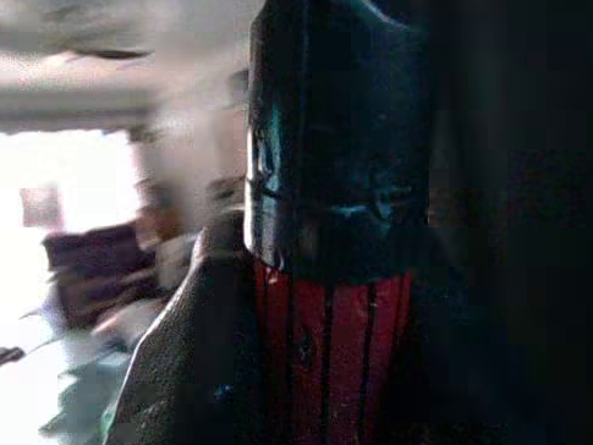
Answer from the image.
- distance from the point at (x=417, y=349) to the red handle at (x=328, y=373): 12 millimetres
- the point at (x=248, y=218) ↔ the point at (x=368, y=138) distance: 19 millimetres
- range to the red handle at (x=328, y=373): 64 millimetres
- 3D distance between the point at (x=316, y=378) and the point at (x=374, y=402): 9 millimetres
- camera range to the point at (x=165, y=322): 66 millimetres
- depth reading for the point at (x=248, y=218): 66 millimetres
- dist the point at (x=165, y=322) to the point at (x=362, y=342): 26 millimetres
